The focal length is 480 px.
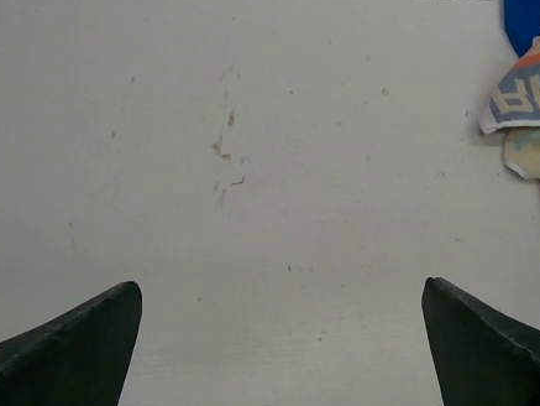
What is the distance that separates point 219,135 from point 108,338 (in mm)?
344

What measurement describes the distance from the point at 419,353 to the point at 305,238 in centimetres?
13.4

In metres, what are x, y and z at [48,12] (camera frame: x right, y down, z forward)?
(-0.220, -0.189, 0.497)

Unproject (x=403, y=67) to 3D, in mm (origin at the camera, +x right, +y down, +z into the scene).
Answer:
(144, -146, 509)

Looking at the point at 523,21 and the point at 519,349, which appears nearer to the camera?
the point at 519,349

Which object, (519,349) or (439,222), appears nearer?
(519,349)

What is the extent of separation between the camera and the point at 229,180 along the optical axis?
436 millimetres

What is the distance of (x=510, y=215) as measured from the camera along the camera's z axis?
17.45 inches

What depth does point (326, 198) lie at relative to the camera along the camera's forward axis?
1.430 feet

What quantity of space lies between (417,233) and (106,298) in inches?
13.73

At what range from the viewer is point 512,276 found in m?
0.42

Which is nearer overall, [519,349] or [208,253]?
[519,349]

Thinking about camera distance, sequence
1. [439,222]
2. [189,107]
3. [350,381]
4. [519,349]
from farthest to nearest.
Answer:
[189,107]
[439,222]
[350,381]
[519,349]

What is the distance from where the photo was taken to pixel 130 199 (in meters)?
0.42

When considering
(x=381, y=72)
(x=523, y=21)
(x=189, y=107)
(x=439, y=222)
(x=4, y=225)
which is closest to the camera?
(x=4, y=225)

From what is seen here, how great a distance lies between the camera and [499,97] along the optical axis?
1.530 feet

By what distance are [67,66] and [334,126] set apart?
10.28 inches

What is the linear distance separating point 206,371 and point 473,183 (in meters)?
0.30

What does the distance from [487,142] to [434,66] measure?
0.10 meters

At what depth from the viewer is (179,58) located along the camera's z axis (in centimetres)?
48.8

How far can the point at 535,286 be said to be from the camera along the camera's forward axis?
1.363 feet

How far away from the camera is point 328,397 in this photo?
0.36 m

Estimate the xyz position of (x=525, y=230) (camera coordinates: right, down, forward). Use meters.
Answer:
(0.243, 0.026, 0.438)
